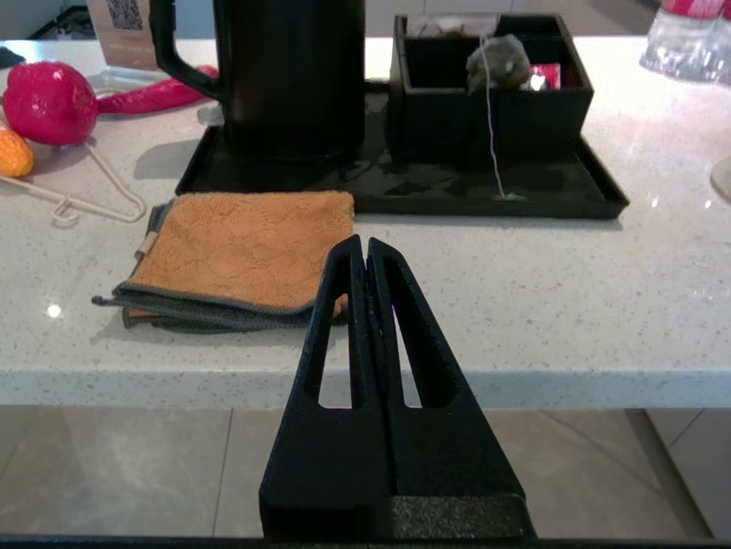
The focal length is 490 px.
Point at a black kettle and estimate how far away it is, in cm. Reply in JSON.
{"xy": [288, 86], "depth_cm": 41.9}
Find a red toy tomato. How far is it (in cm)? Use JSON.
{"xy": [49, 96], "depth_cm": 42.4}
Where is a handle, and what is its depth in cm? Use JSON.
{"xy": [208, 85], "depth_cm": 44.9}
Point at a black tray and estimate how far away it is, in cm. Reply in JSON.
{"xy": [569, 189], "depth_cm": 41.8}
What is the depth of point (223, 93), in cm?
45.3
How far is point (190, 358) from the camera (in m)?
0.297
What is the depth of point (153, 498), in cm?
104.1
